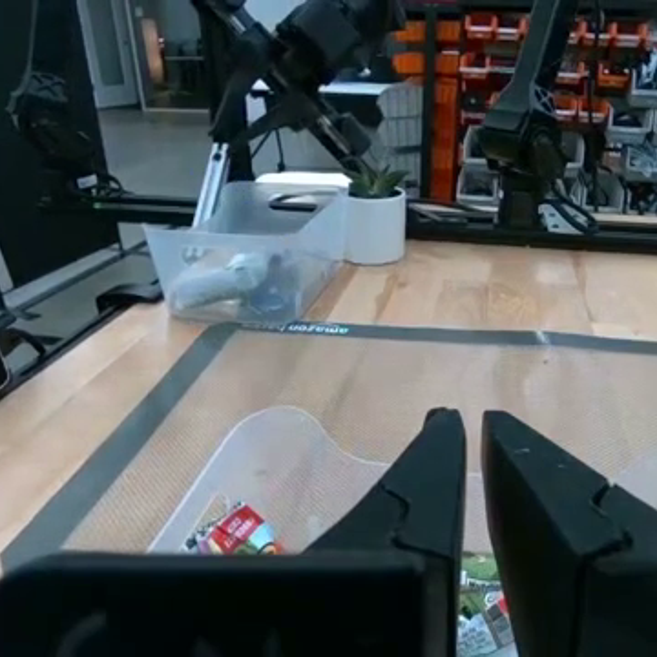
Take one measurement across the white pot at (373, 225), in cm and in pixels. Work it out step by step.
Actual size ≈ 7.0 cm
Opposite edges: (375, 199), (375, 263)
Size in pixels = 263 - 199 = 64 px
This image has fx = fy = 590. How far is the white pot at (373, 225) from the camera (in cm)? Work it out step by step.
Depth = focal length × actual size / size in pixels = 590 × 7.0 / 64 = 64.5 cm
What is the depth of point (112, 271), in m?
2.922
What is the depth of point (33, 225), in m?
2.611
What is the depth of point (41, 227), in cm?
266.1
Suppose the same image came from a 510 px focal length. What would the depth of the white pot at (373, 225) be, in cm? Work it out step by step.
Depth = focal length × actual size / size in pixels = 510 × 7.0 / 64 = 55.8 cm
